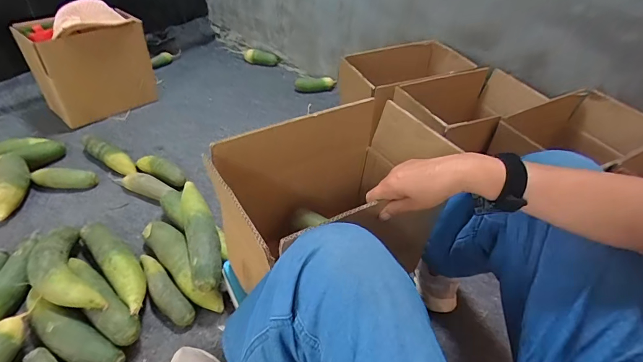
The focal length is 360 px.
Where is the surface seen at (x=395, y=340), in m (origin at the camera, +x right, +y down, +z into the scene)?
(0.060, 0.130, 0.296)

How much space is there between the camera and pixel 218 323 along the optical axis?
2.347 feet

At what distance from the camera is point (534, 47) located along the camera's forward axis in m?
1.058

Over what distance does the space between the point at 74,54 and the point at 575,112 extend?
1394 millimetres

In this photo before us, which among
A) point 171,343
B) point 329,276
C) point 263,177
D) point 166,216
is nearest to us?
point 329,276

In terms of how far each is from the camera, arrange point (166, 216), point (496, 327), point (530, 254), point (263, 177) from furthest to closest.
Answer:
point (166, 216) > point (496, 327) > point (263, 177) > point (530, 254)

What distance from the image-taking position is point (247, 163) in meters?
0.574

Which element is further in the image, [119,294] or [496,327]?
[496,327]

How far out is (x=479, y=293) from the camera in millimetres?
822

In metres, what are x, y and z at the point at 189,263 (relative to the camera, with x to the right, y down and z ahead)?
(-0.273, 0.169, 0.730)

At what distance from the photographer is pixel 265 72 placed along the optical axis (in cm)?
141.2

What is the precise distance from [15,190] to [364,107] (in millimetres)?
875

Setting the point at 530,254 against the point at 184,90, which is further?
the point at 184,90

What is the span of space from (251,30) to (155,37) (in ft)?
1.252

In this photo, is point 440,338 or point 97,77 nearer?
point 440,338

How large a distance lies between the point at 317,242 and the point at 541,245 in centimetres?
27.3

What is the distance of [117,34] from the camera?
1.049m

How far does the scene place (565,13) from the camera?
38.70 inches

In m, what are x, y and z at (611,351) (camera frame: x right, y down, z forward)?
(0.297, 0.176, 0.380)

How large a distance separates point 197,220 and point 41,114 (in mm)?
899

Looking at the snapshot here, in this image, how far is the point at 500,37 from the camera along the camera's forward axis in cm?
98.5

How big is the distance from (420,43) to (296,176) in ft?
2.221

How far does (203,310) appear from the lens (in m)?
0.729
